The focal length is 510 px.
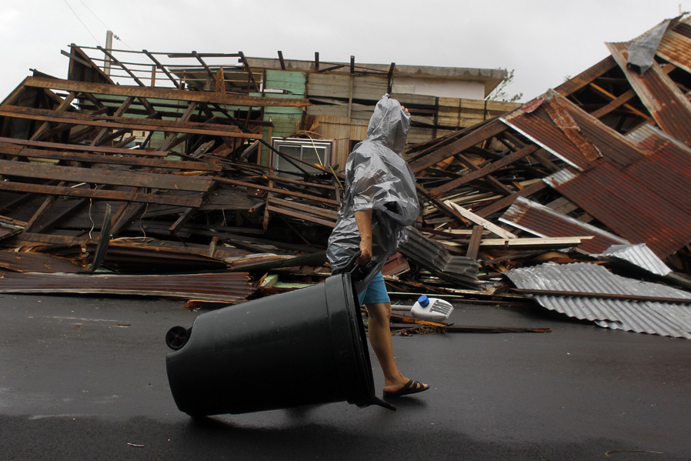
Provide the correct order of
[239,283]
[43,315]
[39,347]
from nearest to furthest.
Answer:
1. [39,347]
2. [43,315]
3. [239,283]

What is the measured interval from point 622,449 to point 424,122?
1318cm

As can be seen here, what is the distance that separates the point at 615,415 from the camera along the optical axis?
2.80 meters

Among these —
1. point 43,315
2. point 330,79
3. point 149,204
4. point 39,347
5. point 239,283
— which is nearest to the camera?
point 39,347

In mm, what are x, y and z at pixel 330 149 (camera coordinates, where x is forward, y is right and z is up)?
(13776, -409, 2188)

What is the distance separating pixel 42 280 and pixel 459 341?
4.63 m

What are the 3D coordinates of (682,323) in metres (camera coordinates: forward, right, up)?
(5.28, 3.39, -0.94)

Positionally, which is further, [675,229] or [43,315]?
[675,229]

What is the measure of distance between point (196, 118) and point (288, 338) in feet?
35.5

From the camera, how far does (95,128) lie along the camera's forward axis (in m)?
11.0

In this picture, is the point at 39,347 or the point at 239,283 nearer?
the point at 39,347

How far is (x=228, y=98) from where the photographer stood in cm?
911

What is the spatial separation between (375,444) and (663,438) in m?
1.42

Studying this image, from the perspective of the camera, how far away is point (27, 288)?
5.56 meters

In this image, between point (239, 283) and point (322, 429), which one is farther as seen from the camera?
point (239, 283)

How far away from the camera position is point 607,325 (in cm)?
530

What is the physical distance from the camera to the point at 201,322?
231 cm

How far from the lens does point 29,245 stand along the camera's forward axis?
270 inches

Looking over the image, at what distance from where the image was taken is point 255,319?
2224mm

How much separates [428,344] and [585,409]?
1.55 meters

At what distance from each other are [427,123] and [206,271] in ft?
33.4

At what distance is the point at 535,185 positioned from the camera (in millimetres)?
9457

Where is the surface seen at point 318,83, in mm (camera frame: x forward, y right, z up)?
(14835, -778, 4298)
